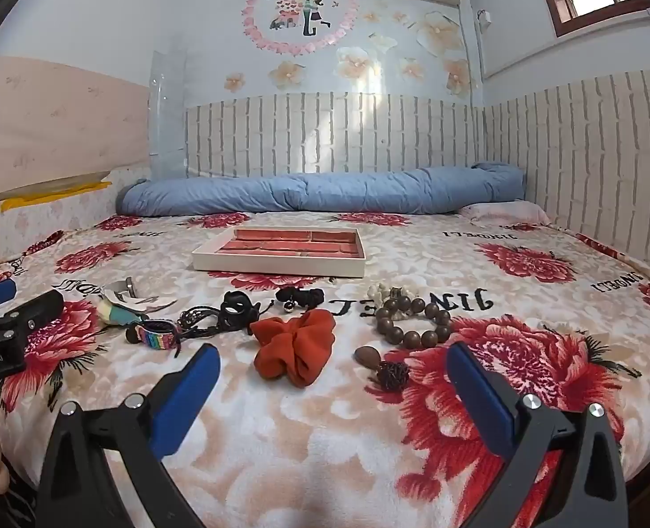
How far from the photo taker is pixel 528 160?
0.96 metres

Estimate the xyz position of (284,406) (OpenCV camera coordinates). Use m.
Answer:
(-0.031, 0.109, 0.187)

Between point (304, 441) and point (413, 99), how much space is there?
164.2cm

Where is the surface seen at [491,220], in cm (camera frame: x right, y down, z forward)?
(65.2, -16.9, 92.5)

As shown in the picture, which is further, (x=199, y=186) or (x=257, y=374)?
(x=199, y=186)

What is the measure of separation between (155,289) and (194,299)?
0.09 m

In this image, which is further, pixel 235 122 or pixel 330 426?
pixel 235 122

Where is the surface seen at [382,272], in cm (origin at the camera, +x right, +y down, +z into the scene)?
(10.3, 1.5, 48.8)

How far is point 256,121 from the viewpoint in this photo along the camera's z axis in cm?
137.6

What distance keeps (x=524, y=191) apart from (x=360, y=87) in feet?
3.37

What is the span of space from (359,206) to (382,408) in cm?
96.0

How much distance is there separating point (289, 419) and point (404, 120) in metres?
1.57

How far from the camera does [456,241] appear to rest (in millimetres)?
680

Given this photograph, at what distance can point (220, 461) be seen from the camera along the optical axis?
0.448ft

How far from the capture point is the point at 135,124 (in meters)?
1.14

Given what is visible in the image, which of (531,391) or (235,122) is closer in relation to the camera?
(531,391)

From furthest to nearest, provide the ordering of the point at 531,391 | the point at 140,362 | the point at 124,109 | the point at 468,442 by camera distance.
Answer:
the point at 124,109 → the point at 140,362 → the point at 531,391 → the point at 468,442

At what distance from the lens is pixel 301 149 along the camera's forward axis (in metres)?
1.43

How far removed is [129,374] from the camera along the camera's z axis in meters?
0.20

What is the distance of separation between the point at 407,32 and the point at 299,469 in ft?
6.20

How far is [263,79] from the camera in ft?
4.22

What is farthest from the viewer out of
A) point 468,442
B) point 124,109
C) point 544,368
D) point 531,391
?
point 124,109

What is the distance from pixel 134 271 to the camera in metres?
0.48
